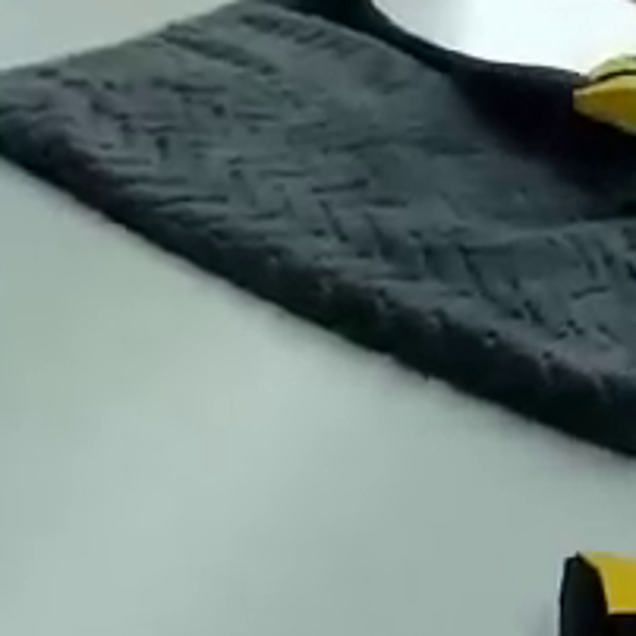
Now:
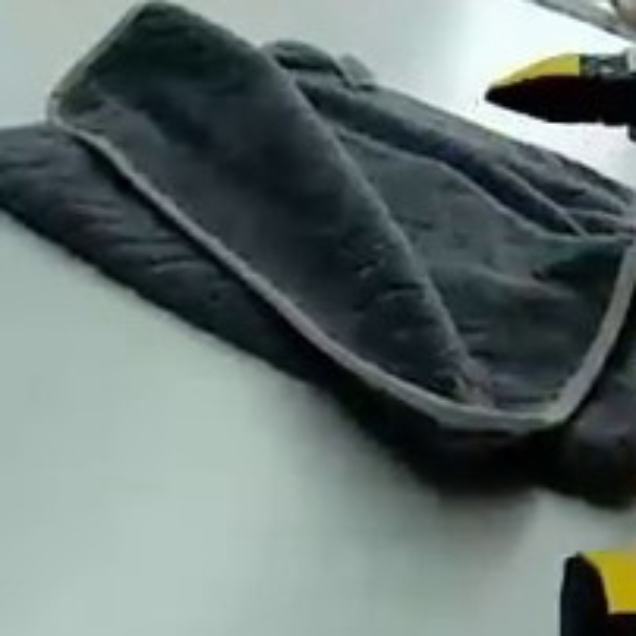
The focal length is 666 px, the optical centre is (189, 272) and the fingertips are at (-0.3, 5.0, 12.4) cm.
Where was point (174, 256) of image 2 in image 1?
[180, 197]
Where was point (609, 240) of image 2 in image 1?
[626, 191]
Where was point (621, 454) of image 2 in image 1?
out of view
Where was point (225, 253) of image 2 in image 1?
[232, 195]
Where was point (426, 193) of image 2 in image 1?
[438, 142]
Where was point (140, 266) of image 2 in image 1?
[145, 206]
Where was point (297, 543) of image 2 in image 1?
[306, 499]
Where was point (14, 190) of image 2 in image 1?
[13, 133]
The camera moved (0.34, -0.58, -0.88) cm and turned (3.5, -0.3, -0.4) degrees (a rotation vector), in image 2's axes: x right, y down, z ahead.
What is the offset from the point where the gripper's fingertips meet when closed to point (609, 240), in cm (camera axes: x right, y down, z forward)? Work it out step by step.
Same point in image 1: (626, 191)
Lens distortion: too large to triangulate
Depth by eye ≈ 26.5 cm
Right of the camera ≈ 19.5 cm
Down from the camera ≈ -1.5 cm
From the fingertips = (right, down, depth) - fingertips = (19.5, -1.5, 26.5) - (-0.3, 5.0, 12.4) = (19.8, -6.5, 14.1) cm
Between the fingers? no
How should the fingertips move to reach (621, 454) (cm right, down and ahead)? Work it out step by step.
Same point in image 1: out of view, so can't triangulate
Depth by eye ≈ 18.0 cm
Right of the camera ≈ 14.3 cm
Down from the camera ≈ 6.0 cm
From the fingertips = (right, down, depth) - fingertips = (14.3, 6.0, 18.0) - (-0.3, 5.0, 12.4) = (14.6, 1.0, 5.6) cm
Between the fingers? no
